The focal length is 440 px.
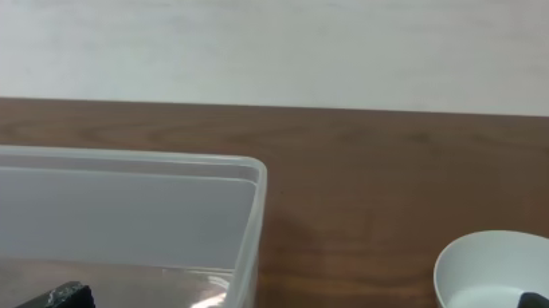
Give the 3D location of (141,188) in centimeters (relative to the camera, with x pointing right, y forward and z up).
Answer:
(-9.5, 31.7, -2.5)

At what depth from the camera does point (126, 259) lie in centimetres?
35.2

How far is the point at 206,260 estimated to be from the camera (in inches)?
13.40

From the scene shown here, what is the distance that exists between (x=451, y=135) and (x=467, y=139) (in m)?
0.020

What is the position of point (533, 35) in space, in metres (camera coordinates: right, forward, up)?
(0.315, 0.513, 0.144)

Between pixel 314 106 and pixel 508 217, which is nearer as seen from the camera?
pixel 508 217

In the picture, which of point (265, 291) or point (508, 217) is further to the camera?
point (508, 217)

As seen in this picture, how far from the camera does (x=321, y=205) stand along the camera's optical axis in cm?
41.4

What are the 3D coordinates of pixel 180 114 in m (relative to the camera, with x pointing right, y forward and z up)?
(-0.126, 0.601, 0.054)

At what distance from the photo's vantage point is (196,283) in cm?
33.1

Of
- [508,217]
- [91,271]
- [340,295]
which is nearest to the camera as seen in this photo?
[340,295]

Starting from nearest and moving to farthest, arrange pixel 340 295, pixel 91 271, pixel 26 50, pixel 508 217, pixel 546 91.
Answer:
1. pixel 340 295
2. pixel 91 271
3. pixel 508 217
4. pixel 546 91
5. pixel 26 50

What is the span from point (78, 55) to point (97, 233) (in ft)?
1.208

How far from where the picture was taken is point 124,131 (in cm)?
56.1

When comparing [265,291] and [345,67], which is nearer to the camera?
[265,291]

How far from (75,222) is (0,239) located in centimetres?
7.0

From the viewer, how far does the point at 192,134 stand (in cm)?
54.7

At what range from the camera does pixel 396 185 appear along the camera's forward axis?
0.440 metres

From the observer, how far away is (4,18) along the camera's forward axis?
2.013ft

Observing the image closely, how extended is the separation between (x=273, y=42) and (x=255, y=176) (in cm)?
31.3

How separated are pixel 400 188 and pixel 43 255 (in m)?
0.327

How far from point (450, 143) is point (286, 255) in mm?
270

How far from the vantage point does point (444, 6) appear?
512mm
